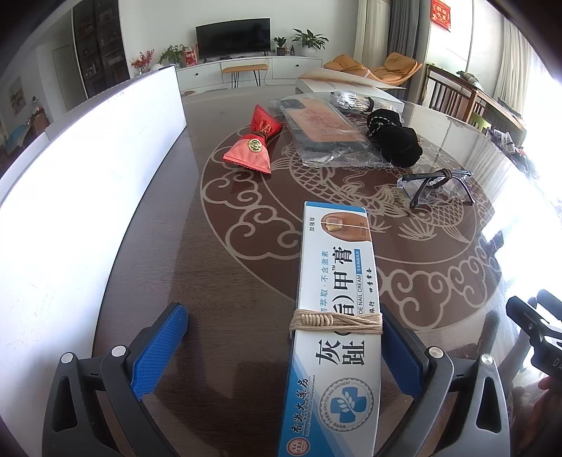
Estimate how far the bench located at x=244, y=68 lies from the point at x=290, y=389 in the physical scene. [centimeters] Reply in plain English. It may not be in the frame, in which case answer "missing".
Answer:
About 263.6cm apart.
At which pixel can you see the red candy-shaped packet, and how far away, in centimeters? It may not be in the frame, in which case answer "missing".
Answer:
x=254, y=145, 18.2cm
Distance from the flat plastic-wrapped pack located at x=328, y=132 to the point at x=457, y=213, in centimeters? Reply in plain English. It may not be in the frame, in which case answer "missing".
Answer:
My estimate is 17.0cm.
